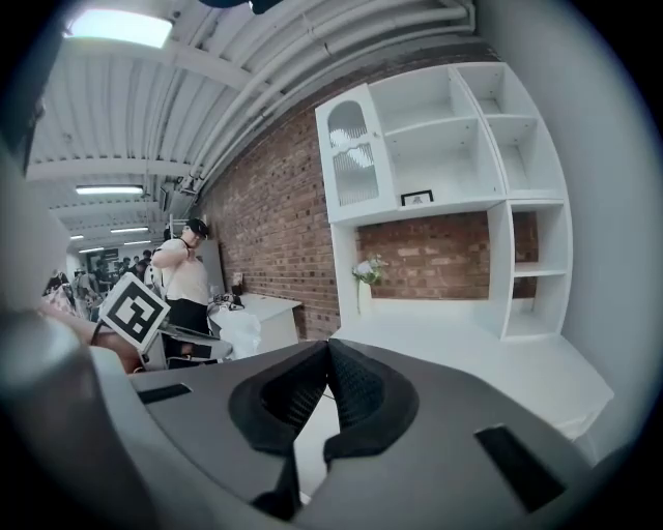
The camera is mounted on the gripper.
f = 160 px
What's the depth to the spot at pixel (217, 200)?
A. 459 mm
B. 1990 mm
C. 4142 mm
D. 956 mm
B.
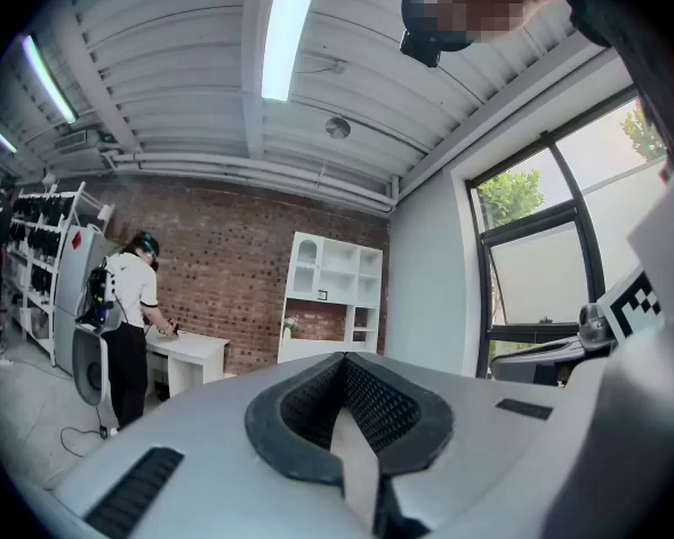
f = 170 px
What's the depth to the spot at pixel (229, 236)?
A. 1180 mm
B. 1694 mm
B.
